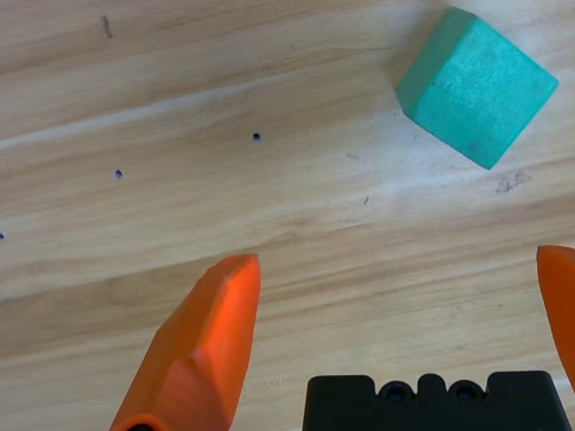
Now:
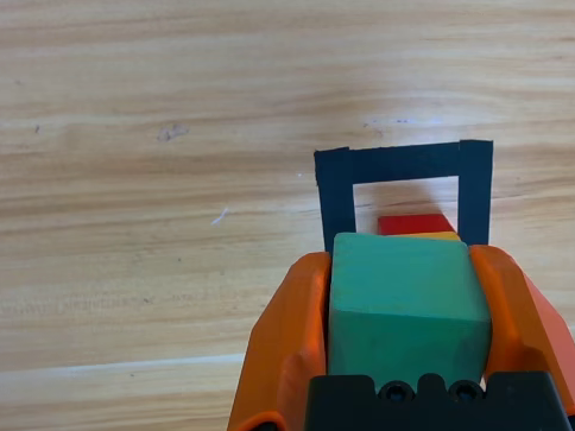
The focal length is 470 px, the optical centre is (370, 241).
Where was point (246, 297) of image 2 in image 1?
hidden
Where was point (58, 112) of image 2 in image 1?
[390, 179]
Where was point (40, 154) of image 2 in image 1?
[367, 225]
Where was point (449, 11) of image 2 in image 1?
out of view
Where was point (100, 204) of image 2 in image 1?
[425, 265]
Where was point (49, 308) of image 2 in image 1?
[362, 366]
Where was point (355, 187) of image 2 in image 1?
out of view
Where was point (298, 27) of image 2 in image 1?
out of view
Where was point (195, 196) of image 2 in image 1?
[528, 242]
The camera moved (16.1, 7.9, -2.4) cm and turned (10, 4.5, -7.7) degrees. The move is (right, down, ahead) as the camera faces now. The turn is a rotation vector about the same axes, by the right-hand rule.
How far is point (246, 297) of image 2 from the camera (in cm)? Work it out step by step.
Match in image 1: hidden, so can't triangulate
Estimated depth ≈ 29.5 cm
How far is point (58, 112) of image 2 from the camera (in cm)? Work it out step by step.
Match in image 1: (390, 179)
Lens distortion: small
Without the rotation = (390, 179) rotated by (-10, -4.5, 7.7) degrees = (356, 262)
Shift in x = 356 - 58 = 298 px
Pixels from centre = 356 - 370 = -14 px
Depth = (focal length * move right - pixels from centre * move ahead) / shift = (470 * 16.1 - (-14) * (-2.4)) / 298 = (7567 - 33.6) / 298 = 7533.4 / 298 = 25.3 cm
